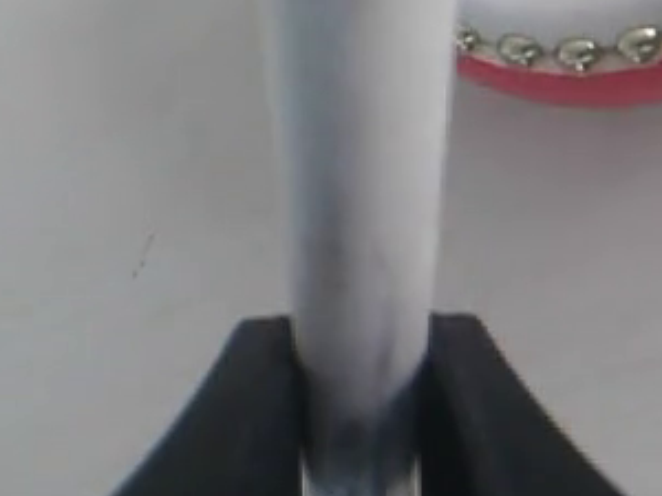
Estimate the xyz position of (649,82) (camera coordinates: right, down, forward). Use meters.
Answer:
(0.067, -0.035, 0.227)

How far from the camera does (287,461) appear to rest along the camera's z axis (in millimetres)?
102

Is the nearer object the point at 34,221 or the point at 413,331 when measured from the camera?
the point at 413,331

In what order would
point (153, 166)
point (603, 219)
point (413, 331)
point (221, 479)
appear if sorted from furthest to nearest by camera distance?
1. point (153, 166)
2. point (603, 219)
3. point (413, 331)
4. point (221, 479)

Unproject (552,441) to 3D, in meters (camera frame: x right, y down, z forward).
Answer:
(0.018, 0.016, 0.091)

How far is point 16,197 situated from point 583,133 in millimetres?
203

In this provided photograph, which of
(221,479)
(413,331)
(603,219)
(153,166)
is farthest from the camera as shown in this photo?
(153,166)

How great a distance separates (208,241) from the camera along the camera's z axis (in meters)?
0.364

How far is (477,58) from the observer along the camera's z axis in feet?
0.737

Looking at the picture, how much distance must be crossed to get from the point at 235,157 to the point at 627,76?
164 mm

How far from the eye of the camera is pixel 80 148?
380 mm

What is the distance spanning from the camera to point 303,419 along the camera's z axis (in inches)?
4.56

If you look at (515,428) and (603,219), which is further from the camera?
(603,219)

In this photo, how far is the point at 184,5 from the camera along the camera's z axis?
14.05 inches

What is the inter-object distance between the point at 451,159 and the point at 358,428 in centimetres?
22.1

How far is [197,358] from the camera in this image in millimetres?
371

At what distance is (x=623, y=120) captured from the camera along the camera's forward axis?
1.007 feet

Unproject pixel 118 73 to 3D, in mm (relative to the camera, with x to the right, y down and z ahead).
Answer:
(-73, -60, 370)

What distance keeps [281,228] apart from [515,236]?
77 millimetres

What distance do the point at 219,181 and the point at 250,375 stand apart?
262 mm

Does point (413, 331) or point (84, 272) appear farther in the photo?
point (84, 272)

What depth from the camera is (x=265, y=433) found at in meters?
0.093

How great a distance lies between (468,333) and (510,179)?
215 mm
